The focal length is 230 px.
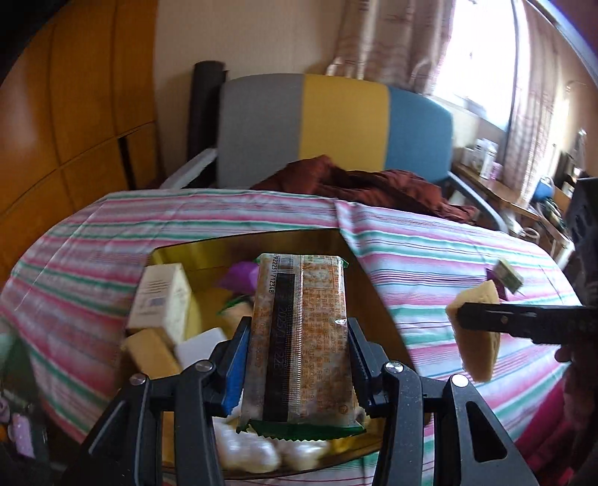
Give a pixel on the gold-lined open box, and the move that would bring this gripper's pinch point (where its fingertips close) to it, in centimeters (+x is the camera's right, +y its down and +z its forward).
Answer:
(239, 247), offset (-8.2, -5.5, 18.8)

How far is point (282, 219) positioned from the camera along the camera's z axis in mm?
436

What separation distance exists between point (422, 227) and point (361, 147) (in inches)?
23.33

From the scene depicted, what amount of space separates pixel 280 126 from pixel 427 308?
90.0 cm

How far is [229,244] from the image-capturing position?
313 millimetres

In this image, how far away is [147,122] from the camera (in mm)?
911

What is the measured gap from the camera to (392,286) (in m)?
0.318

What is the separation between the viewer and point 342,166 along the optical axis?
93.5 centimetres

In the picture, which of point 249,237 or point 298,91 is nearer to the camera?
point 249,237

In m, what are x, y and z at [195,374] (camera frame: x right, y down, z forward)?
(-0.037, 0.041, 0.070)

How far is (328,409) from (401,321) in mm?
226

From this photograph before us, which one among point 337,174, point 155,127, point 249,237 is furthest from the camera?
point 155,127

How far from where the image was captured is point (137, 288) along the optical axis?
225 millimetres

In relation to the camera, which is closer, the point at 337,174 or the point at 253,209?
the point at 253,209

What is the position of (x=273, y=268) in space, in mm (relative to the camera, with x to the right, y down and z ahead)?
(-14, 4, 131)

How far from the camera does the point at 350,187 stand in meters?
0.622

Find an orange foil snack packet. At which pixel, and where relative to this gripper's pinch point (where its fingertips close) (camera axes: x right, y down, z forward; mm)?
(301, 337), offset (2, 0, -26)

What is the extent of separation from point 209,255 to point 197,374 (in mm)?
266

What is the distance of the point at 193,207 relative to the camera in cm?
46.9
